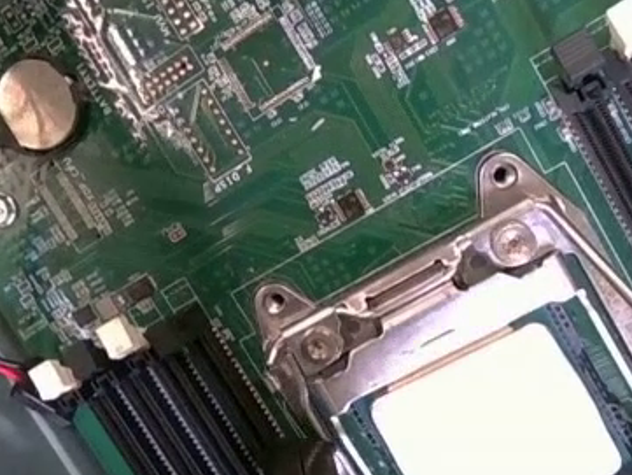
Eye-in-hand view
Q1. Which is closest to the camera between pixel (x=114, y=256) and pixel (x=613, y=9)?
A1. Pixel (x=613, y=9).

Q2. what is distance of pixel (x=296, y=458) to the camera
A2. 135 millimetres.

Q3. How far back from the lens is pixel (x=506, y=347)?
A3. 148 millimetres.

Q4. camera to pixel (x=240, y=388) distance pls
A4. 160 millimetres.

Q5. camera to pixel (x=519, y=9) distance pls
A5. 144 millimetres.

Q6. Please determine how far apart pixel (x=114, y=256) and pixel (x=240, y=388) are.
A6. 43 millimetres.

